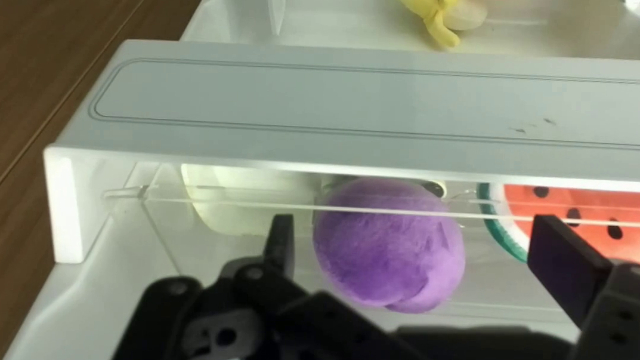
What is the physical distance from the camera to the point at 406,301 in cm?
21.0

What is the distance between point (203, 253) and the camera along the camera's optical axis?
11.36 inches

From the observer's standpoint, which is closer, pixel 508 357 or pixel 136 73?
pixel 508 357

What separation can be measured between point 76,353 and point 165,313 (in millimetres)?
186

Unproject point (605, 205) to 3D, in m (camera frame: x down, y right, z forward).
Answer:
(0.014, 0.153, 0.233)

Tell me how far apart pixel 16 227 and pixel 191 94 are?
0.459m

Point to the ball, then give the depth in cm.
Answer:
[388, 251], 20.4 cm

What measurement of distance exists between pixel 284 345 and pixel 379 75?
158 mm

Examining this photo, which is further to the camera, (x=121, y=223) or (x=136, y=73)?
(x=121, y=223)

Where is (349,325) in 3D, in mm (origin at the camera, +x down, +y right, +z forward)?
(29, 6, 89)

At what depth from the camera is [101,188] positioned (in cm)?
22.8

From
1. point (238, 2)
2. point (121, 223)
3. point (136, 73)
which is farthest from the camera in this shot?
point (238, 2)

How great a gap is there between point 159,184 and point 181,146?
0.045 meters

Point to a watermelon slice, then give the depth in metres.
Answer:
(627, 203), 0.233 metres

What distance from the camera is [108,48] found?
2.741 feet

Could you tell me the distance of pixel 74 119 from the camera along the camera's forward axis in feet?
0.664

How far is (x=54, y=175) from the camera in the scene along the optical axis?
19.5 centimetres

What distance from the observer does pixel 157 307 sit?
0.102m

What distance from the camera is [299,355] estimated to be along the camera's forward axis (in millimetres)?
97
